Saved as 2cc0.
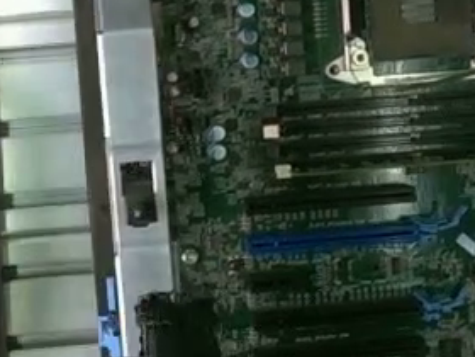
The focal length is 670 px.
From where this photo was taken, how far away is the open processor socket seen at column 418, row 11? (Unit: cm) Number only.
36.3
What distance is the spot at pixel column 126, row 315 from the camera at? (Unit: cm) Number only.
20.5
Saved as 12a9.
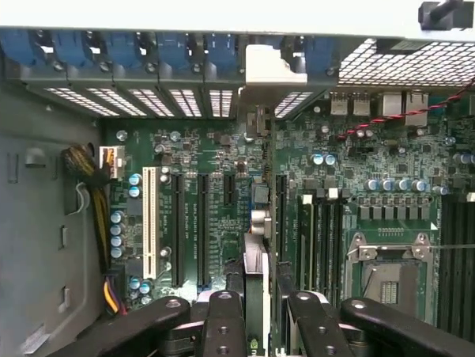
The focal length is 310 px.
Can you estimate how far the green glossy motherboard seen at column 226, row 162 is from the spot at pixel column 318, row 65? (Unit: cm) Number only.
12.8
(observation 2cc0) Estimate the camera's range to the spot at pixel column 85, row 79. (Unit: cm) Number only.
34.0
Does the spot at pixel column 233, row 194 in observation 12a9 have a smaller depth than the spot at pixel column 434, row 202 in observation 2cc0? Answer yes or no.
Yes.
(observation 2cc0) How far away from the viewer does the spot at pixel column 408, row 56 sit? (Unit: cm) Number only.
36.5
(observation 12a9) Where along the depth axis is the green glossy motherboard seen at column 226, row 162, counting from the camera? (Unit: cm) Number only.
25.1
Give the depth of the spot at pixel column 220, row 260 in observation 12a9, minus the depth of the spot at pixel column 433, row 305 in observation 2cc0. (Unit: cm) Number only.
-12.3
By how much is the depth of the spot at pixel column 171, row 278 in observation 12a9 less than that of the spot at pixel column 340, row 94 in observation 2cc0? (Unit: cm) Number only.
11.3
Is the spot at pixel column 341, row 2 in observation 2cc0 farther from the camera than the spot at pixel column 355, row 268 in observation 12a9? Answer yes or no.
Yes.
